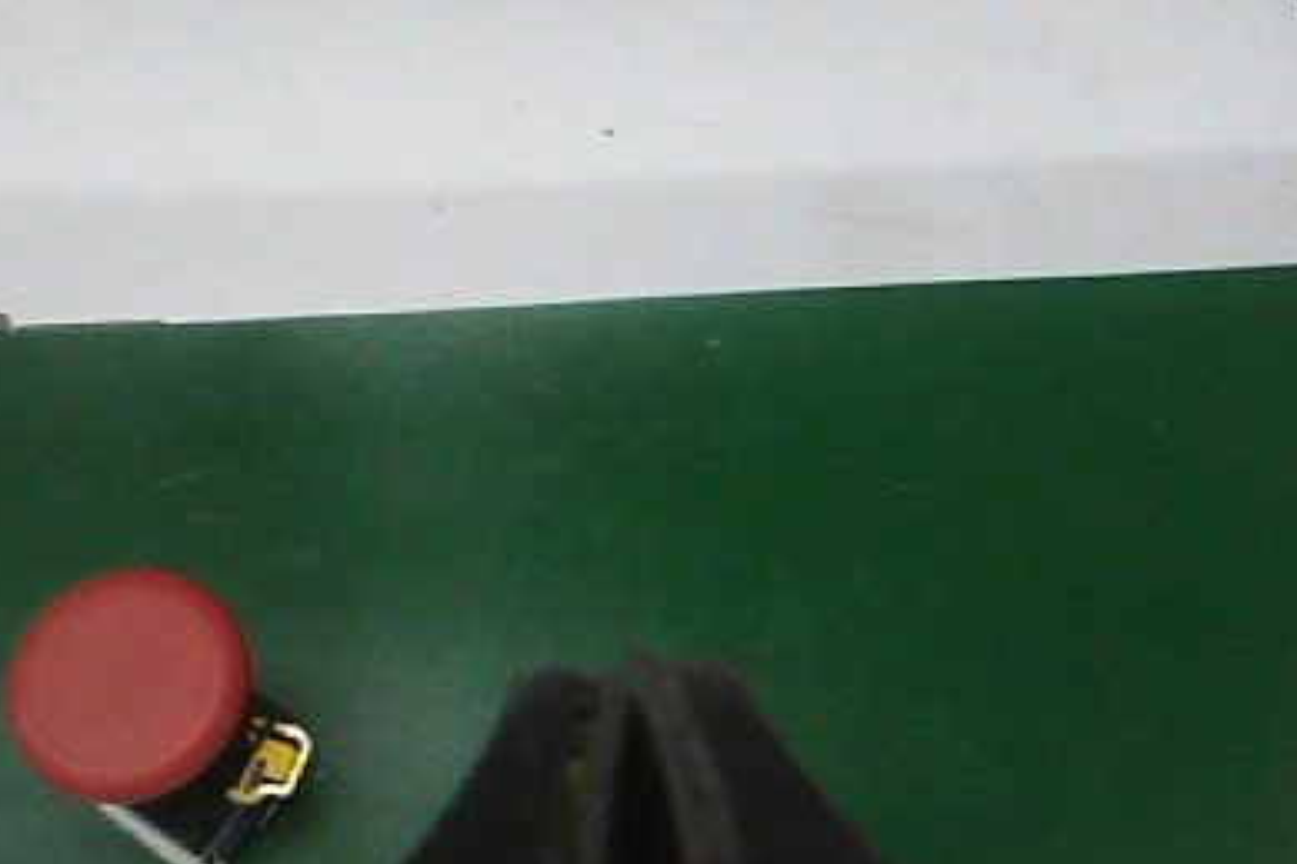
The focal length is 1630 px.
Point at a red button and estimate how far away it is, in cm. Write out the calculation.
Location: (128, 682)
Endpoints: (79, 585), (178, 785)
Size in pixels = √((178 - 79)² + (785 - 585)²) = 223 px
Real size ≈ 4.1 cm
Distance = focal length · real size / size in pixels = 1630 · 4.1 / 223 = 30.0 cm
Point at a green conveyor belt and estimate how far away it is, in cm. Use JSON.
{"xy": [1091, 572], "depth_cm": 36.5}
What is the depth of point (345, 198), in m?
0.461
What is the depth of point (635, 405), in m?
0.371
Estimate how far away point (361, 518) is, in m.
0.354
